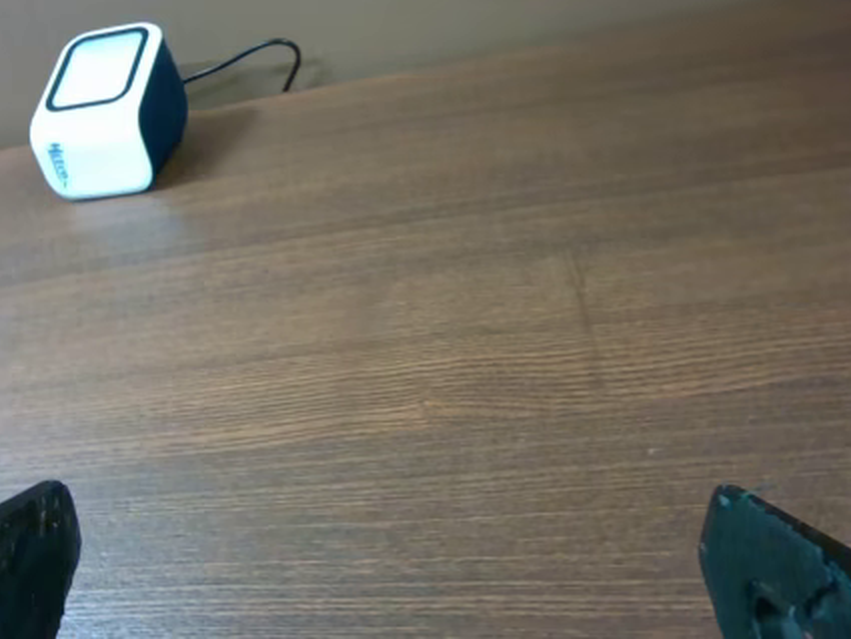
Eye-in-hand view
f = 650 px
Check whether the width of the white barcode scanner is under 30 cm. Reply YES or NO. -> YES
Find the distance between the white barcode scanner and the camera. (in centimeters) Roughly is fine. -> 45 cm
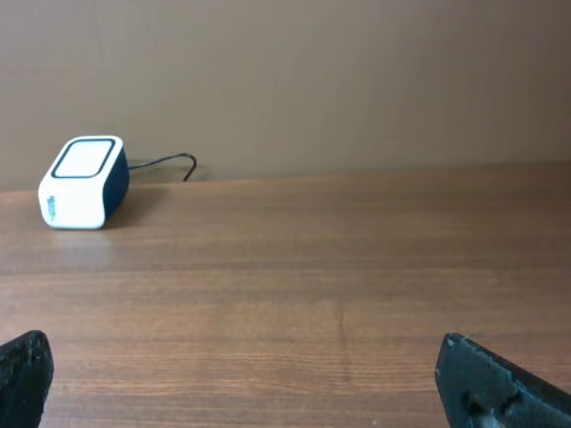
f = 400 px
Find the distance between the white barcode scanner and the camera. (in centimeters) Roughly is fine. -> 50 cm
